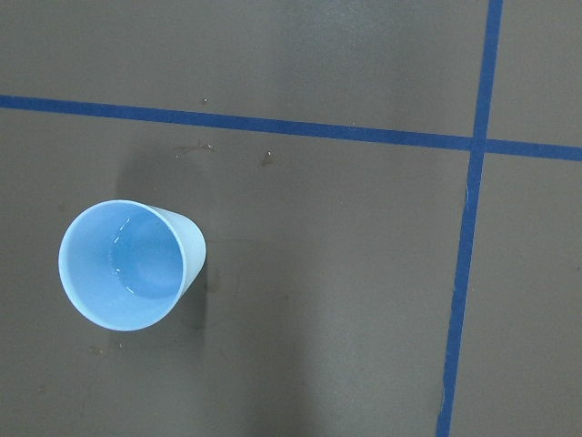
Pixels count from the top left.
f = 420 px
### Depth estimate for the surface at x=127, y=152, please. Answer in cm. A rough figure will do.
33 cm, roughly.

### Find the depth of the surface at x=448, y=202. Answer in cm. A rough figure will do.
Estimated at 31 cm.

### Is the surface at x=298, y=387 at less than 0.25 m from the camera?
No

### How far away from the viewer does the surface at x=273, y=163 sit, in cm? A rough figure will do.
Around 32 cm.

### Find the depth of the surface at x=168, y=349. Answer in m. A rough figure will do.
Roughly 0.33 m.

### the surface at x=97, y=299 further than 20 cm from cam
Yes

